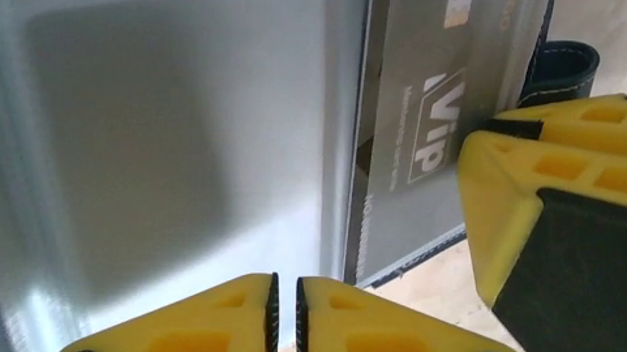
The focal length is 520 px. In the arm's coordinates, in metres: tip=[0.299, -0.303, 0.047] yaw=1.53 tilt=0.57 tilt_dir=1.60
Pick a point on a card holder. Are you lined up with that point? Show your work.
Card holder: pixel (134, 98)
Spot straight below the gripper: (222, 222)
Offset right in the image ≈ -0.016 m
Offset up in the image ≈ 0.034 m
Image right, in the arm's axes = (cos(yaw), sin(yaw)) = (cos(1.53), sin(1.53)) = (0.041, 0.999)
Image up, in the arm's axes = (-sin(yaw), cos(yaw)) = (-0.999, 0.041)
Move = offset right × image right + offset up × image up = -0.016 × (0.041, 0.999) + 0.034 × (-0.999, 0.041) = (-0.035, -0.015) m
Target = tip + move = (0.299, -0.303) + (-0.035, -0.015) = (0.264, -0.318) m
Length of the move = √((-0.035)² + (-0.015)²) = 0.038 m
Lined up (within 0.02 m)? 0.038 ≥ 0.02, so no
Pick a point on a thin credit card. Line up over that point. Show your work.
Thin credit card: pixel (442, 16)
Spot straight below the gripper: (222, 222)
Offset right in the image ≈ 0.051 m
Offset up in the image ≈ 0.043 m
Image right, in the arm's axes = (cos(yaw), sin(yaw)) = (cos(1.53), sin(1.53)) = (0.041, 0.999)
Image up, in the arm's axes = (-sin(yaw), cos(yaw)) = (-0.999, 0.041)
Move = offset right × image right + offset up × image up = 0.051 × (0.041, 0.999) + 0.043 × (-0.999, 0.041) = (-0.041, 0.053) m
Target = tip + move = (0.299, -0.303) + (-0.041, 0.053) = (0.258, -0.250) m
Length of the move = √((-0.041)² + 0.053²) = 0.067 m
Lined up already (within 0.02 m)? 0.067 ≥ 0.02, so no
